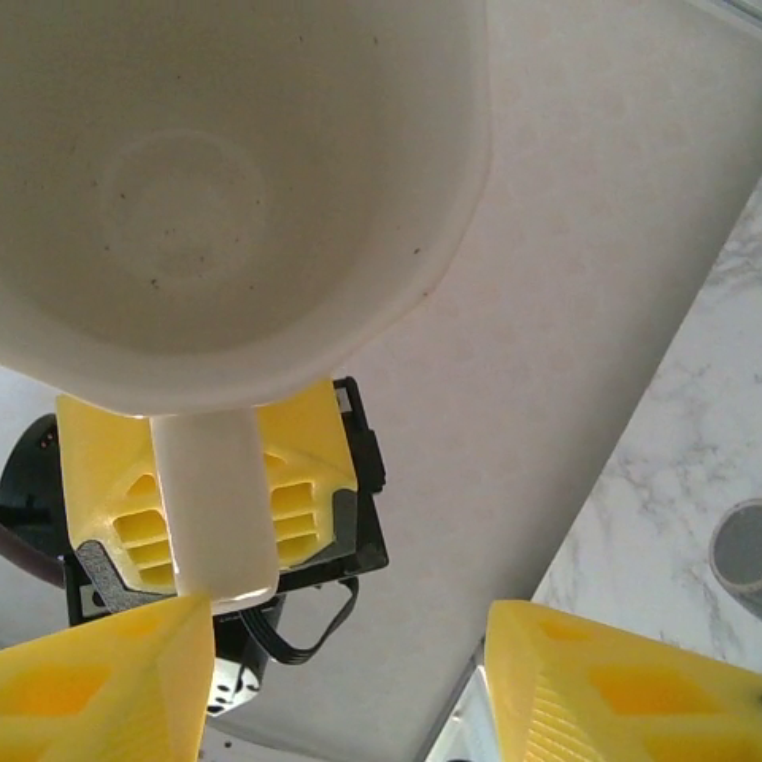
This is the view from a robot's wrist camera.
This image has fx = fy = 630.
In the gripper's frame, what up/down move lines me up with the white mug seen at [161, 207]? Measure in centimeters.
up by 4.7 cm

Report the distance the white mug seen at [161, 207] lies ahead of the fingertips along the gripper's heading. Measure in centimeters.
9.2 cm

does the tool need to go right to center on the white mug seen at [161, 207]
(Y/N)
N

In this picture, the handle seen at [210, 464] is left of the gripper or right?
left

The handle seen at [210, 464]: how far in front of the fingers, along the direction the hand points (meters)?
0.007 m

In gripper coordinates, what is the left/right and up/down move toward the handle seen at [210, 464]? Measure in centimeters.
left by 2.0 cm, up by 2.4 cm

